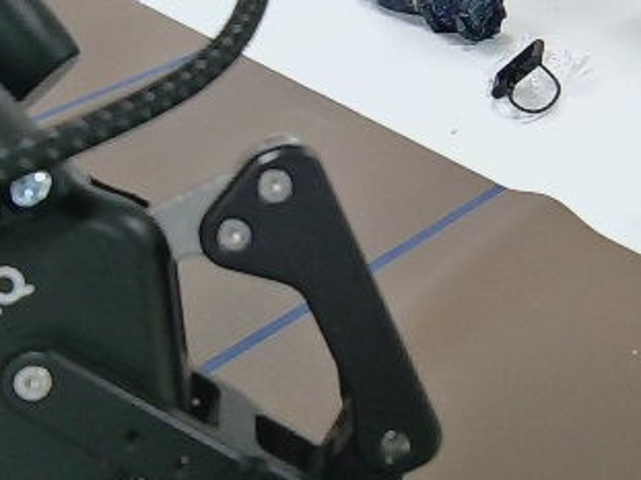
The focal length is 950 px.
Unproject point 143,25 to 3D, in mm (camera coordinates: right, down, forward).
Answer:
(-208, -251, 1118)

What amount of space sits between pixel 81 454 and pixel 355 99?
1.026 meters

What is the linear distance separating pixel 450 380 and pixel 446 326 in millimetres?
54

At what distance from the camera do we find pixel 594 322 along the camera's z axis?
677 mm

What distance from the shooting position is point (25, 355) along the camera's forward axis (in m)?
0.153

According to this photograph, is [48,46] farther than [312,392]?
No

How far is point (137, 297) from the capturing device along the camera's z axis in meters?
0.158

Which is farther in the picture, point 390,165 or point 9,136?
point 390,165

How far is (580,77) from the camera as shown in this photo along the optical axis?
46.45 inches

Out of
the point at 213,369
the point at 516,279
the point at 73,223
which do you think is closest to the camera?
the point at 73,223

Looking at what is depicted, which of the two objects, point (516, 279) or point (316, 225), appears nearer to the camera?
point (316, 225)

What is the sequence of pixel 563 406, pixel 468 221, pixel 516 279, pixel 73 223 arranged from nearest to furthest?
pixel 73 223
pixel 563 406
pixel 516 279
pixel 468 221

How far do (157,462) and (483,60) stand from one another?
1125 millimetres

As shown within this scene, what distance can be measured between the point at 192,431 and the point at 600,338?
0.549m

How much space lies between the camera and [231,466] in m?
0.161

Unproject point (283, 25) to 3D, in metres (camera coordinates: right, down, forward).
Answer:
(-0.052, -0.300, 1.338)

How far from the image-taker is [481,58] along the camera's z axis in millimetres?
1231

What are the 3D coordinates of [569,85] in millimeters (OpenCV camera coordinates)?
(301, -186, 1162)

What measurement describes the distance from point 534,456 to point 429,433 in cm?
43.0

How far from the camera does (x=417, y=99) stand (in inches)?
45.39

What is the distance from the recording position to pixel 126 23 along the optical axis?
44.31 inches

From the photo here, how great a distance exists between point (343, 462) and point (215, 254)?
0.047 meters

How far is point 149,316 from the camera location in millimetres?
159
